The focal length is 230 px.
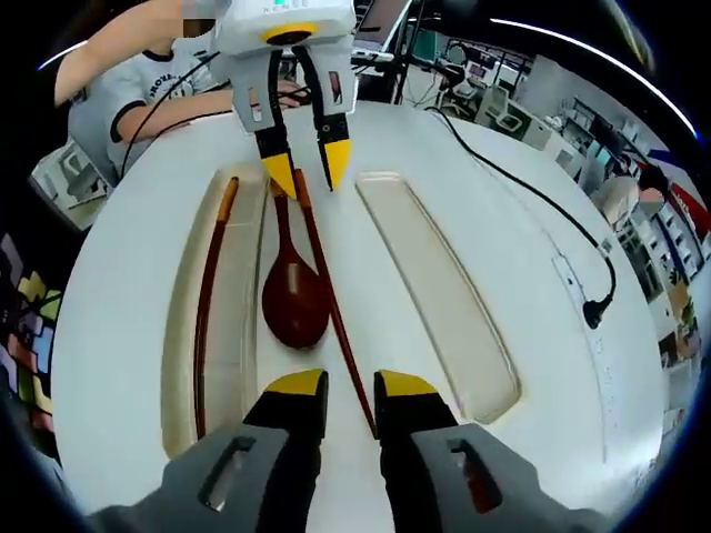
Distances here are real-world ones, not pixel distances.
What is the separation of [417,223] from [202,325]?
0.612 ft

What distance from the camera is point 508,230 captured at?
0.224 meters

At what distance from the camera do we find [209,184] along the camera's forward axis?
170 mm

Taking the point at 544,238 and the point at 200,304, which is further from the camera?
the point at 544,238

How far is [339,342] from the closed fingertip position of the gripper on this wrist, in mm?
22

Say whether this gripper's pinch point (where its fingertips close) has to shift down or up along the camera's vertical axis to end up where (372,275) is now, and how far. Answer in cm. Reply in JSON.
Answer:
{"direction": "up", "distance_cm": 4.9}

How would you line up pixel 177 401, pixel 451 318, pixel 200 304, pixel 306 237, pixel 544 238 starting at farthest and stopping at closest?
pixel 544 238
pixel 306 237
pixel 451 318
pixel 200 304
pixel 177 401

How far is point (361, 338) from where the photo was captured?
0.137m

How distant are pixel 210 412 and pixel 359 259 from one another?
143 millimetres

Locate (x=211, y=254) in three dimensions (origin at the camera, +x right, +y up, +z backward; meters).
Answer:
(-0.103, 0.008, -0.149)

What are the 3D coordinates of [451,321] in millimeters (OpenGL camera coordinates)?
(69, -39, -150)

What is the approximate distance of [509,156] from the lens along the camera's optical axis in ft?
1.284

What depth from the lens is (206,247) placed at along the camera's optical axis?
15.3 centimetres

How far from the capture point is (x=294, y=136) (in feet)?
0.909

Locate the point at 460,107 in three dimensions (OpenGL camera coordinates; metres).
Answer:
(1.718, 2.540, -2.791)

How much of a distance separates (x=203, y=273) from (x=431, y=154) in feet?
1.034

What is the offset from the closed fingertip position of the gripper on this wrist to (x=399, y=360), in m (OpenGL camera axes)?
(0.017, -0.002, -0.004)

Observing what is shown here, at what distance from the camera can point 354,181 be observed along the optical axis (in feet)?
0.742

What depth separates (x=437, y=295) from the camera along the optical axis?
16.0 centimetres

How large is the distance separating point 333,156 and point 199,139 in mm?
267

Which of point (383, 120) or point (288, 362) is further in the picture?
point (383, 120)

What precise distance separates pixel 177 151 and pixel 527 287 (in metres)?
0.472

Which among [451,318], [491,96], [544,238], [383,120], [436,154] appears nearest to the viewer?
[451,318]

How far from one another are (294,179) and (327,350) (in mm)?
131

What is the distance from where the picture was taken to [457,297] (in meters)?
0.162

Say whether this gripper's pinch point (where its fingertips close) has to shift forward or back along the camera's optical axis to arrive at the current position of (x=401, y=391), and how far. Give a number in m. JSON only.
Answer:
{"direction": "back", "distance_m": 0.043}

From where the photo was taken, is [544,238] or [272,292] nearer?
[272,292]
